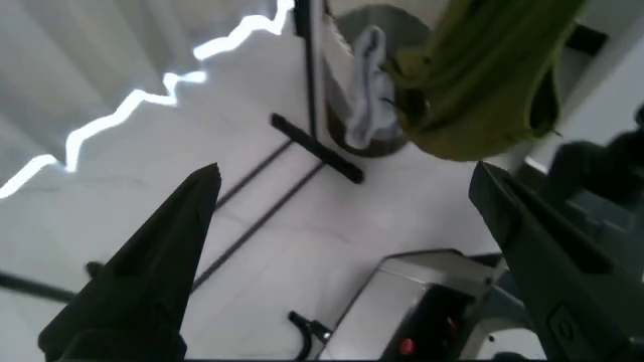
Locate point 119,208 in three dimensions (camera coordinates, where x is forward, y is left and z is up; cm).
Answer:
(101.6, 63.2, -7.9)

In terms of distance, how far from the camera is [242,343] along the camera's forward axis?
32.37 inches

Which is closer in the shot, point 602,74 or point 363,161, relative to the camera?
point 602,74

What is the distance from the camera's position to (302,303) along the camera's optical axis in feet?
2.852

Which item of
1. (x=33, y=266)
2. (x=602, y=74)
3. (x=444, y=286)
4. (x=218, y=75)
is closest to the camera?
(x=444, y=286)

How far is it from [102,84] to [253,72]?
53.2 cm

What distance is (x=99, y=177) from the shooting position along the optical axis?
1.072 metres

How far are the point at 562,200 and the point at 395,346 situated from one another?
1.184ft

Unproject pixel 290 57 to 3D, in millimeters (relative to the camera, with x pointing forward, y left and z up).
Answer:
(1358, 129, 523)

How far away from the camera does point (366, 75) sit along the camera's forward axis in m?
0.645

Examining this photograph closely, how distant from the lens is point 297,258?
0.928 m

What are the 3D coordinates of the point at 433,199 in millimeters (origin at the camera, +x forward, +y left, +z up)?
(1008, -344, -50)

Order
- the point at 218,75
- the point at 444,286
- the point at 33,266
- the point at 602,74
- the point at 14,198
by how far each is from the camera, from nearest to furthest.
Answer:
the point at 444,286, the point at 602,74, the point at 33,266, the point at 14,198, the point at 218,75

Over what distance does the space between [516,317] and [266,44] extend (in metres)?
1.342

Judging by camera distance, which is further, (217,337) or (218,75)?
(218,75)

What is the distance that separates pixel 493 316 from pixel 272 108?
998mm

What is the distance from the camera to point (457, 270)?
65.7 cm

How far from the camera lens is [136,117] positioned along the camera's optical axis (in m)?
1.201

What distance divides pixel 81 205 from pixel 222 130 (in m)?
0.504

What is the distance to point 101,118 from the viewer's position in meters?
1.170

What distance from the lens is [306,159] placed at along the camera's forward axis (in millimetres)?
1084

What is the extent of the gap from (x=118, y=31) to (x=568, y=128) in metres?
1.337

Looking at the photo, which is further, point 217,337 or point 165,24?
point 165,24
